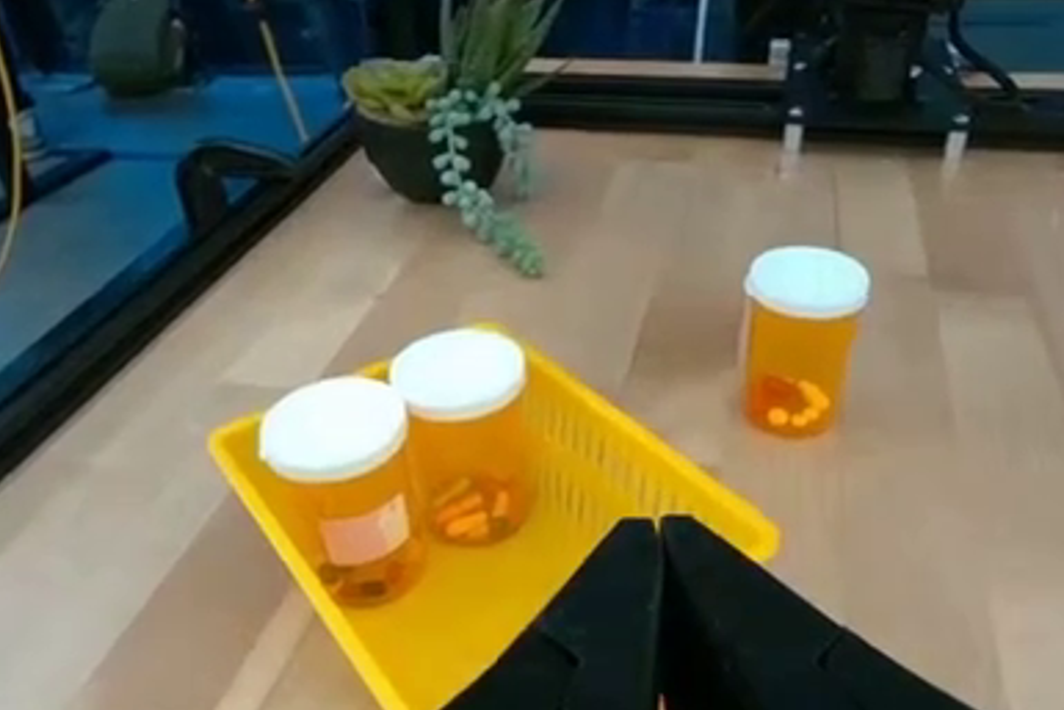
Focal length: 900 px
Scanning the photo from its left edge to its right, does the centre come before or after the orange pill bottle at [808, 283]?
(1) before
(2) after
=> 1
If a hand at the photo's centre retreats from the orange pill bottle at [808, 283], does it go left or right?
(1) right
(2) left
=> 2
